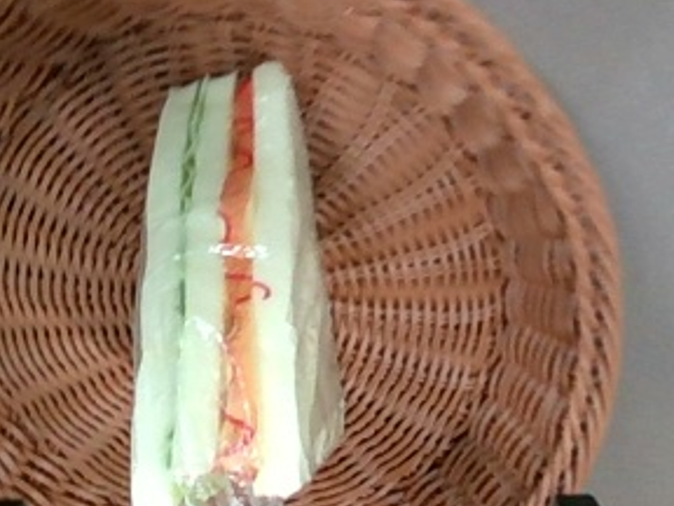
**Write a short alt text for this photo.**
Packaged snack seen from above

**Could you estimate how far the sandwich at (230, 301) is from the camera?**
0.283 meters

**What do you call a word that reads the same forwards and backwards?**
A palindrome

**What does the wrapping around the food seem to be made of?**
It seems to be made of clear plastic film.

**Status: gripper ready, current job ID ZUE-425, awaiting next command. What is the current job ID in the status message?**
ZUE-425

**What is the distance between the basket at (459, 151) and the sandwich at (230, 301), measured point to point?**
0.115 meters

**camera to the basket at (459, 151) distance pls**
0.346 meters

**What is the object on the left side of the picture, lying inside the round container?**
A wrapped sandwich

